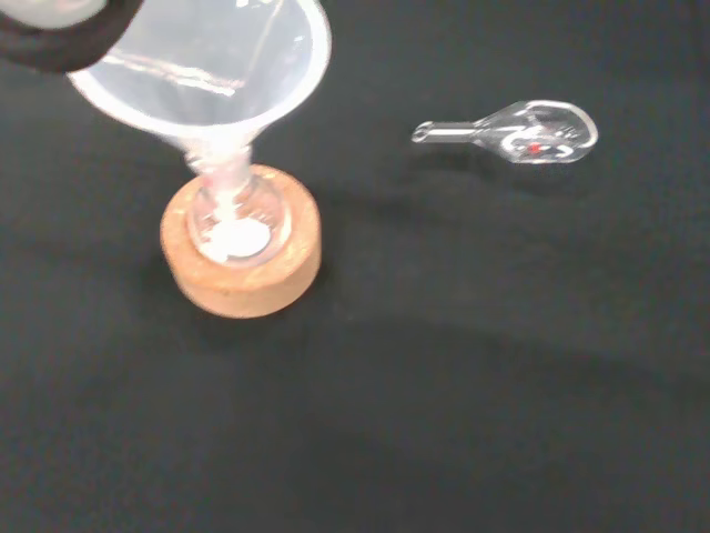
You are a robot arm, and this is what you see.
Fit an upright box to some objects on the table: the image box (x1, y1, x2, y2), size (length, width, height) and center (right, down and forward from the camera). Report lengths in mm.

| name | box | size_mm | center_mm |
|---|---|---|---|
| glass weighing funnel | [412, 100, 599, 164] | [110, 30, 23] | [92, -79, 408] |

